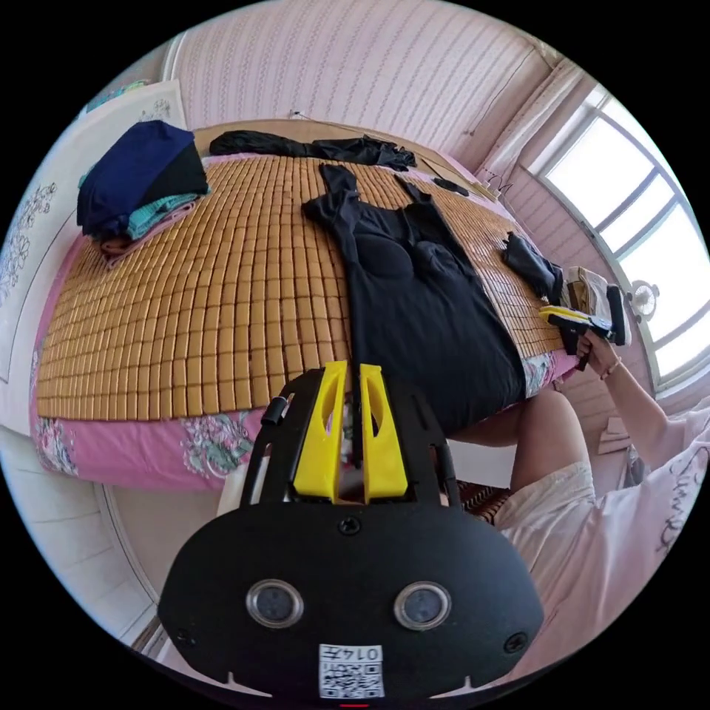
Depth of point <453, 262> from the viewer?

47.0 cm

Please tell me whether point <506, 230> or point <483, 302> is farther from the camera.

point <506, 230>

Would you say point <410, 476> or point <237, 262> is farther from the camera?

point <237, 262>

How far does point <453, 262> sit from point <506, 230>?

79.8 cm

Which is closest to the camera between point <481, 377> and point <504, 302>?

point <481, 377>

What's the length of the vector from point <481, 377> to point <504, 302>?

30.8 cm

